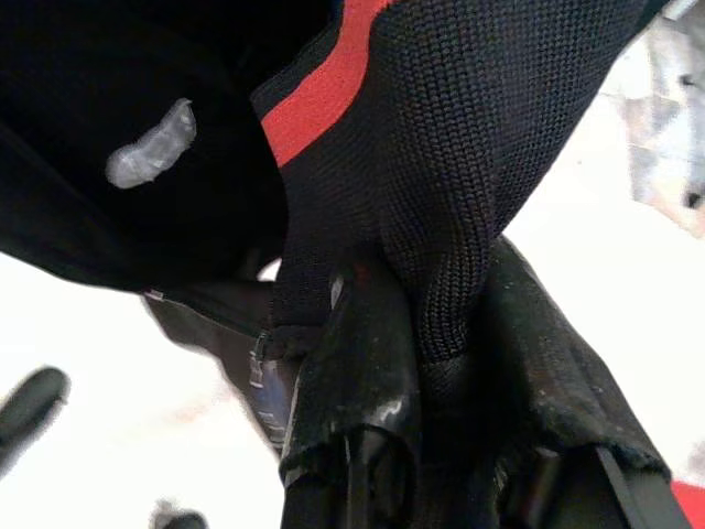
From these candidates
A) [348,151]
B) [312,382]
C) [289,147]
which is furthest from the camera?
[289,147]

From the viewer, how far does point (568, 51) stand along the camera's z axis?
0.211 feet

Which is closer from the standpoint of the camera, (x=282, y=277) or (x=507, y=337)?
(x=507, y=337)

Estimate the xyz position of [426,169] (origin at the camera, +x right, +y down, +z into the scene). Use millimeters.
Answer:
(11, -13, 65)

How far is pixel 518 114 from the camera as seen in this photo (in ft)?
0.208

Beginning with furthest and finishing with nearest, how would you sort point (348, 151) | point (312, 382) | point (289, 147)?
point (289, 147), point (348, 151), point (312, 382)

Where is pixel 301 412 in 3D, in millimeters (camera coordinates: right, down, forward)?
(-7, 21, 59)

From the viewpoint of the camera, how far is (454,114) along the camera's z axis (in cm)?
6.1

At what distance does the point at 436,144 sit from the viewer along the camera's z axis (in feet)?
0.206

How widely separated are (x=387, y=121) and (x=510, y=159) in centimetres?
1.9

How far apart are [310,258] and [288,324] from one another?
26 mm

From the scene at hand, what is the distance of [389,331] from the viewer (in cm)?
6.1

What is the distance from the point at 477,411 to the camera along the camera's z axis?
0.215 ft

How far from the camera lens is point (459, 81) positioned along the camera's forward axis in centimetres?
6.0

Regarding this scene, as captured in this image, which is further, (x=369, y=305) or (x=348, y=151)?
(x=348, y=151)

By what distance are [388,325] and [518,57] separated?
4.1 centimetres

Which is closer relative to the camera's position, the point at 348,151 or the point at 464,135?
the point at 464,135

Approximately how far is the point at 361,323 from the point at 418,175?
0.076 feet

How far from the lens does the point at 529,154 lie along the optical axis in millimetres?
66

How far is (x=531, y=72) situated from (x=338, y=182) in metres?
0.050

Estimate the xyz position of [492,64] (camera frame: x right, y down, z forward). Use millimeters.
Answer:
(19, -26, 61)

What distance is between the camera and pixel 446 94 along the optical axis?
61 millimetres
